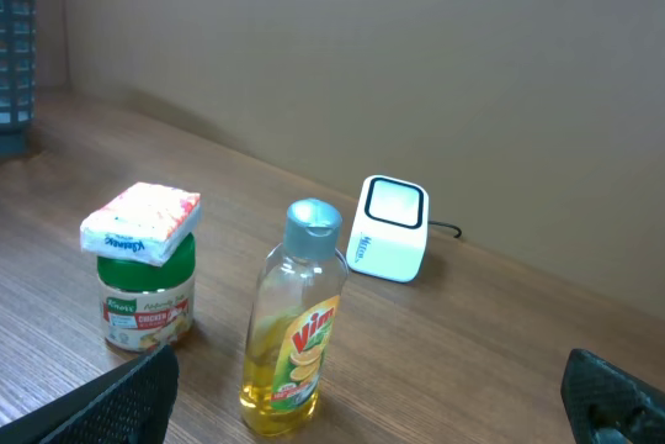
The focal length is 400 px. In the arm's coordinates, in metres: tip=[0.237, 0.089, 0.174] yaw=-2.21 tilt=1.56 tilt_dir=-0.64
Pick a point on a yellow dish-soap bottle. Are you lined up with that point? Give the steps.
Yellow dish-soap bottle: at (304, 273)
Going straight down, the gripper lands: below the picture
Gap right in the picture ≈ -0.024 m
Gap up in the picture ≈ 0.122 m
Picture right, in the arm's axes = (cos(yaw), sin(yaw)) = (cos(-2.21), sin(-2.21)) = (-0.597, -0.803)
Picture up, in the arm's axes = (-sin(yaw), cos(yaw)) = (0.803, -0.597)
Move = gap right × picture right + gap up × picture up = -0.024 × (-0.597, -0.803) + 0.122 × (0.803, -0.597) = (0.112, -0.054) m
Target = tip + move = (0.237, 0.089) + (0.112, -0.054) = (0.349, 0.035) m
Length of the move = √(0.112² + (-0.054)²) = 0.124 m
Lined up (within 0.02 m)? 0.124 ≥ 0.02, so no
